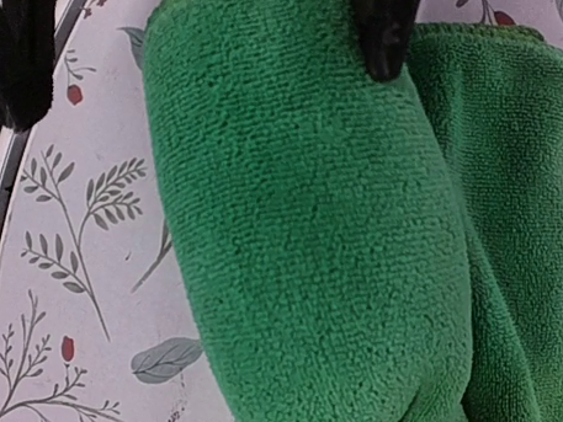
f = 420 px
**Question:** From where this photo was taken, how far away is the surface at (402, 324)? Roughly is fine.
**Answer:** Its depth is about 3 in.

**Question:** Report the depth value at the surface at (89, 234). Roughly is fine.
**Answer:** Roughly 5 in.

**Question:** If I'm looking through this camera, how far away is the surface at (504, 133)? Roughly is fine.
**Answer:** 4 in from the camera.

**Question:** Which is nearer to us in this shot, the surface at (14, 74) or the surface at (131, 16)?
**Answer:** Closer: the surface at (14, 74)

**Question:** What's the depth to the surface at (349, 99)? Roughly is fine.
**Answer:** Looks like 3 in.

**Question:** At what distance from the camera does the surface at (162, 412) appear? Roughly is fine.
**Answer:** Estimated at 5 in.

